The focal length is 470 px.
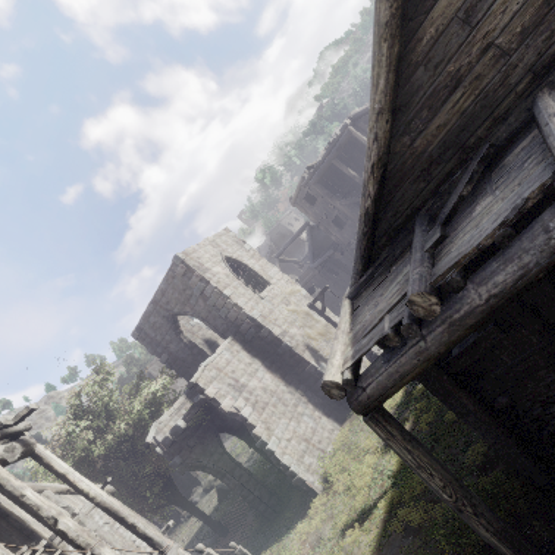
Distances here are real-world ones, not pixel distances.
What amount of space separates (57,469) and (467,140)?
1227 centimetres

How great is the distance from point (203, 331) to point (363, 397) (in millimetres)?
22337

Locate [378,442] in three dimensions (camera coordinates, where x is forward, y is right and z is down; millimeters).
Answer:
(18214, 3956, 6615)

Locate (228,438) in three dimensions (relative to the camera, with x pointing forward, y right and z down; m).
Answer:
(44.33, -4.88, 15.95)

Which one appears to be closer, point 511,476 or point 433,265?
point 433,265

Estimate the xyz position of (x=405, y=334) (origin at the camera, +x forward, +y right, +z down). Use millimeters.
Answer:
(6535, 1748, 816)

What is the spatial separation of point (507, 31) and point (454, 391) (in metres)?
5.78

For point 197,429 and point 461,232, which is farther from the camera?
point 197,429

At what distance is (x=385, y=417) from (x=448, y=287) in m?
2.59

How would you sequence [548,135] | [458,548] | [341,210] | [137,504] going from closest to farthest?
1. [548,135]
2. [458,548]
3. [137,504]
4. [341,210]

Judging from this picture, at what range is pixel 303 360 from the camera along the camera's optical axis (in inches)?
885

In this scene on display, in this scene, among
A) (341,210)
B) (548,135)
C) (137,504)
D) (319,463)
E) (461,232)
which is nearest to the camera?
(548,135)

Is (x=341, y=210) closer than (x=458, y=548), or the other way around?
(x=458, y=548)

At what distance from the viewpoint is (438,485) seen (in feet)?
24.5

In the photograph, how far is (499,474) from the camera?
1053 cm

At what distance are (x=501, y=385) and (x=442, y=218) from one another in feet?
11.5

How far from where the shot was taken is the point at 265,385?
69.7 ft

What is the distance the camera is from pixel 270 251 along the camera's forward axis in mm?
58200

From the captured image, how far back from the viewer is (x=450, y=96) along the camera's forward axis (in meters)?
7.23

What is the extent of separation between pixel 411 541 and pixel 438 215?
838 centimetres

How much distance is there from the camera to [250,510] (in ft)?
75.6

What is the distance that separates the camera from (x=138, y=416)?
2083 centimetres

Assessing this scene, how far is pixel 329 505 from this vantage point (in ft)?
55.6
